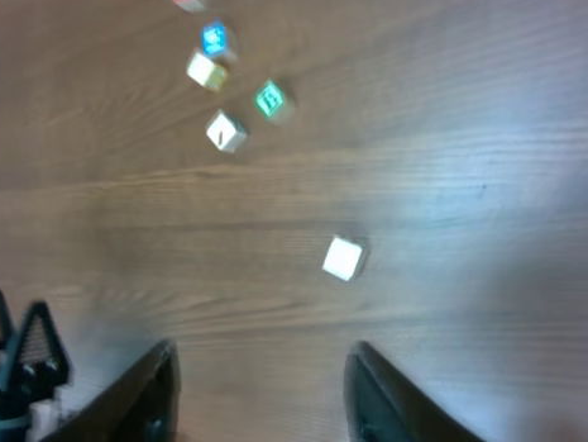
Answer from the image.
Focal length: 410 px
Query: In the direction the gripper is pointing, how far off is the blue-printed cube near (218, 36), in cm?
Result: About 44.3 centimeters, forward only.
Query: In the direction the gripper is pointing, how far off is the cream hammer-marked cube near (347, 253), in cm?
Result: About 27.3 centimeters, forward only.
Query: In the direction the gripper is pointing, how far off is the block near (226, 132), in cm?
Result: About 39.2 centimeters, forward only.
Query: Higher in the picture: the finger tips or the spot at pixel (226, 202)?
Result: In the picture, the spot at pixel (226, 202) appears higher than the finger tips.
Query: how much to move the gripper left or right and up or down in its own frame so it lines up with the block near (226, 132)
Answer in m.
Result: The alignment correction needed for the block near (226, 132) in the tool frame is 0.041 meters left and 0.040 meters down.
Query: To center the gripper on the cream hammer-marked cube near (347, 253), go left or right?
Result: right
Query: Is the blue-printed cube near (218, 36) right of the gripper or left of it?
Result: Going by the photo, left.
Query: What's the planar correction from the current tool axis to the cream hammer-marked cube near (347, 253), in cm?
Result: Shift 8.1 centimeters right and 12.9 centimeters down.
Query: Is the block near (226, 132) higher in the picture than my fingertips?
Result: Yes.
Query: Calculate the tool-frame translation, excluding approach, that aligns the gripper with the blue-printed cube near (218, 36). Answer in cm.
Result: It's 5.2 centimeters left and 6.0 centimeters up in the gripper's frame.
